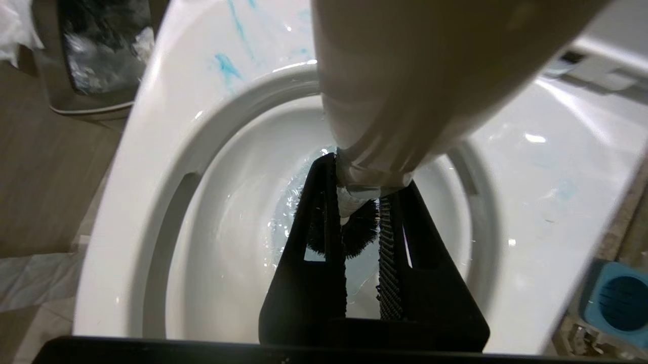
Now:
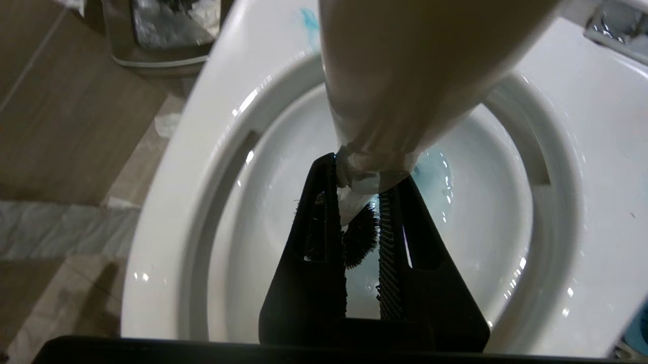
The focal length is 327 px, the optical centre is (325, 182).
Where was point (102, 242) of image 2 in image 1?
[74, 284]
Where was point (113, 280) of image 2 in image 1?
hidden
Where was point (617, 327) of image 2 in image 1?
[547, 326]
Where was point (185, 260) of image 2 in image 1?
[132, 313]
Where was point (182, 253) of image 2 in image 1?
[128, 306]
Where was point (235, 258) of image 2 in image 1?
[191, 297]
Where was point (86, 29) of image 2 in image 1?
[27, 77]
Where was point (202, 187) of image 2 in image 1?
[140, 240]
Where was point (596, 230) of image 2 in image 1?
[519, 238]
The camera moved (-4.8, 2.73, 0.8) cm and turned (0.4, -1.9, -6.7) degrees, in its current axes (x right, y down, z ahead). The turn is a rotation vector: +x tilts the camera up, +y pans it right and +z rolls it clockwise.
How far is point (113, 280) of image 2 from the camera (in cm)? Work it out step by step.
Match in image 1: hidden, so can't triangulate
Depth by eye ~ 77.3 cm
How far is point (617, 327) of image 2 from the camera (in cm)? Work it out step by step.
Match in image 1: (547, 326)
Lens distortion: small
Corrected for the turn = (547, 326) rotated by (-0.4, 1.9, 6.7) degrees = (545, 358)
Shift in x = 545 - 617 = -72 px
Pixels from centre = 545 - 325 = 220 px
Depth = (focal length * move right - pixels from centre * move ahead) / shift = (327 * (-4.8) - 220 * 0.8) / (-72) = (-1569.6 - 176) / (-72) = -1745.6 / (-72) = 24.2 cm
